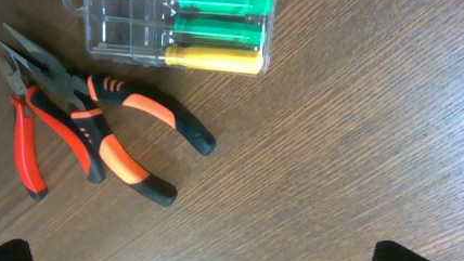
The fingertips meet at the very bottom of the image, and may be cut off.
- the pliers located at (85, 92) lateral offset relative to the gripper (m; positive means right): -0.077
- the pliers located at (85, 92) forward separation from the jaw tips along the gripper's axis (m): 0.147
